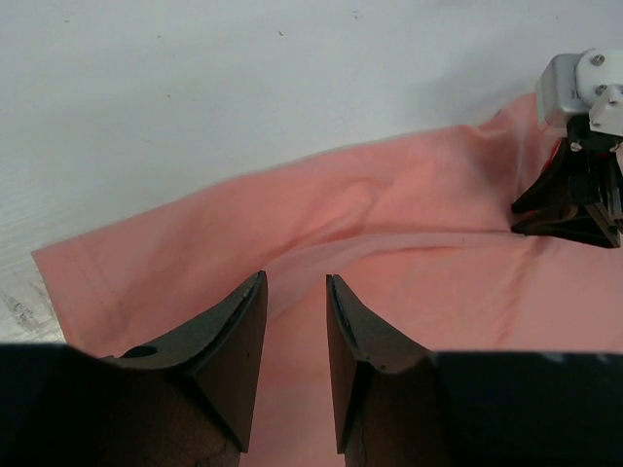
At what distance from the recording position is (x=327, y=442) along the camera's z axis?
0.242 metres

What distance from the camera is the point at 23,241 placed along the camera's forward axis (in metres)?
0.202

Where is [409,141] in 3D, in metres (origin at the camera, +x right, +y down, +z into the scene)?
(0.085, -0.081, 0.325)

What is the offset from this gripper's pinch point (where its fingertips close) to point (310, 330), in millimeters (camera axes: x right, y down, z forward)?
(6, 45, 103)

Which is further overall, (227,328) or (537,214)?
(537,214)

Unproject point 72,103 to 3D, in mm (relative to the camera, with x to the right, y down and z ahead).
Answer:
(-142, -79, 226)

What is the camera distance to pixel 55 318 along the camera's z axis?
0.655 ft

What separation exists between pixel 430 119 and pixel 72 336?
319 millimetres

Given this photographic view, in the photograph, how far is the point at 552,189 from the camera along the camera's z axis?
0.292 metres

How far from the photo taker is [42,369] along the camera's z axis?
0.106 feet

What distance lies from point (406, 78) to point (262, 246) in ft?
0.696

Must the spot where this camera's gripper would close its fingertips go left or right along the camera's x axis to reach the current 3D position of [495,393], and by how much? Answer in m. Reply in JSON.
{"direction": "right", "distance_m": 0.021}

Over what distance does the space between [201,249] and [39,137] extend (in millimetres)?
111

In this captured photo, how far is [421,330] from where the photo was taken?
0.290 meters

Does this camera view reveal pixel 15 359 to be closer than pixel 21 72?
Yes

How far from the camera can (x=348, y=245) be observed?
274 millimetres

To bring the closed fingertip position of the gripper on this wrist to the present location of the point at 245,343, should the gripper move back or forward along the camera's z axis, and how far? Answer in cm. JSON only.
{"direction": "back", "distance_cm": 5.0}

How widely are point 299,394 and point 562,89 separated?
0.756 feet

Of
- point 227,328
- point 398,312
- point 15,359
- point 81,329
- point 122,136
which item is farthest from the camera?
point 398,312

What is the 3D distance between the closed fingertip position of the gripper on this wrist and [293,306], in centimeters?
10.7

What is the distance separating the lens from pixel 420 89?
13.67 inches

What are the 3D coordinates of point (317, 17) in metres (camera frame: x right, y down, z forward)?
(0.007, -0.183, 0.317)

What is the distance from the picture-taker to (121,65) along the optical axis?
242 millimetres

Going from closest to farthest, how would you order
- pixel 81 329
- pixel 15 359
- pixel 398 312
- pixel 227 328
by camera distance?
pixel 15 359 → pixel 227 328 → pixel 81 329 → pixel 398 312

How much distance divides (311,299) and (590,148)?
189mm

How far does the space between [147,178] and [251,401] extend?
16.9 cm
